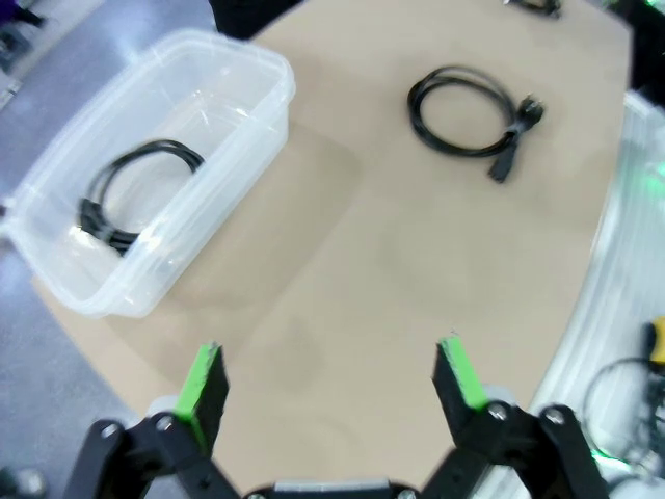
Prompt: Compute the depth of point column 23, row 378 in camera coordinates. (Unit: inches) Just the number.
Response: 48.6

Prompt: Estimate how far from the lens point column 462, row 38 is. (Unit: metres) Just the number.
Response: 0.534

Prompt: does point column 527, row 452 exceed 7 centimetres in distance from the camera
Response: Yes.

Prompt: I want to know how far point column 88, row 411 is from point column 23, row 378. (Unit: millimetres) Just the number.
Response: 444

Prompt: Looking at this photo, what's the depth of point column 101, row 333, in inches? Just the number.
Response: 14.9

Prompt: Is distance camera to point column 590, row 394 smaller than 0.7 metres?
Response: Yes.

